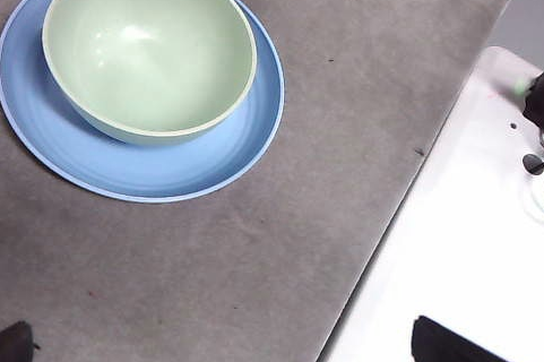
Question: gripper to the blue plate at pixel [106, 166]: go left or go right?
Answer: left

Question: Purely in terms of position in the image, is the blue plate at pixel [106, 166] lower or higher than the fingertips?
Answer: higher

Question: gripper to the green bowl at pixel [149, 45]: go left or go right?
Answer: left

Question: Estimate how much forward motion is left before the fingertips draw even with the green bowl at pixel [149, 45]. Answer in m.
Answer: 0.304 metres

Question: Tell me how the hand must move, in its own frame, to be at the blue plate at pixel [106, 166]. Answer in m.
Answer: left: 0.082 metres, then down: 0.025 metres, then forward: 0.235 metres

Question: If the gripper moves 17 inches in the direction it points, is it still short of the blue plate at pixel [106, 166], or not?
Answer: no

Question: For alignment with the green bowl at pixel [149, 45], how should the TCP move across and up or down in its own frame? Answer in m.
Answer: left: 0.058 metres, then up: 0.051 metres

